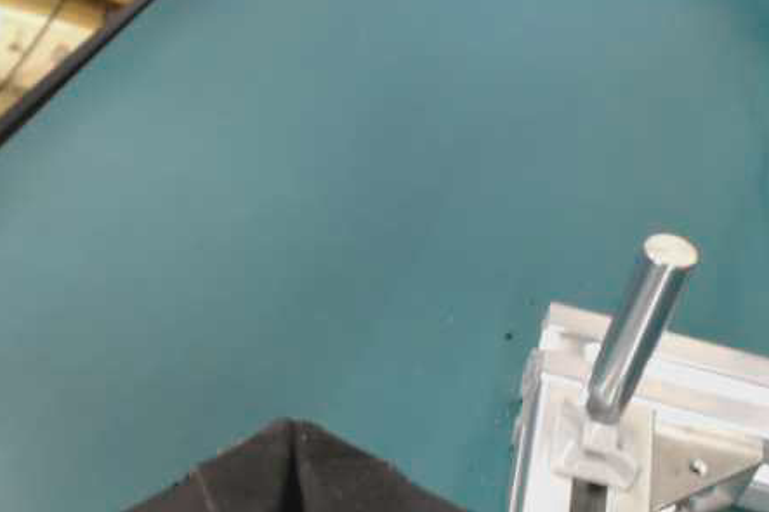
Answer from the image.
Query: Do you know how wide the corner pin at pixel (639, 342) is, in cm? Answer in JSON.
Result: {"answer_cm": 1.1}
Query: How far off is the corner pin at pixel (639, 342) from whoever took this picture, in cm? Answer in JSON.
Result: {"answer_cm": 25.7}
